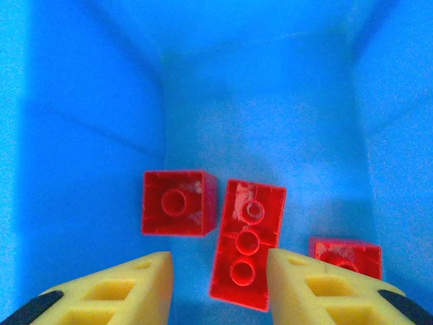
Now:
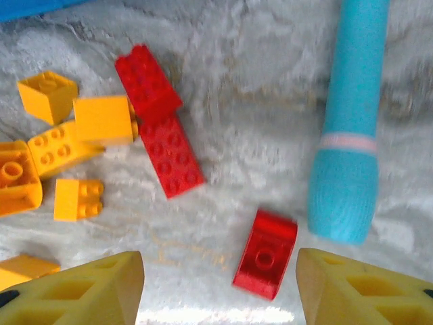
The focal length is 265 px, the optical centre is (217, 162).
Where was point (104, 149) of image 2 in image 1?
out of view
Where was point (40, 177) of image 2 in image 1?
out of view
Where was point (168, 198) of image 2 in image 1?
out of view
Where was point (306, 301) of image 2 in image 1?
on the gripper
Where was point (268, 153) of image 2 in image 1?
out of view
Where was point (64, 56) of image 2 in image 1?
out of view
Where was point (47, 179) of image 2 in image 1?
out of view
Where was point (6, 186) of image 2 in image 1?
out of view
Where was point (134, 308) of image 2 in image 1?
on the gripper
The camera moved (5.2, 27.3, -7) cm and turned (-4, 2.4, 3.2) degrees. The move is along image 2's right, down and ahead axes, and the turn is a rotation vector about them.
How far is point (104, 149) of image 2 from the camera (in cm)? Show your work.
Same point in image 1: out of view, so can't triangulate
Estimated depth ≈ 23.0 cm
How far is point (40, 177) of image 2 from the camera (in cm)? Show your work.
Same point in image 1: out of view, so can't triangulate
Estimated depth ≈ 22.5 cm
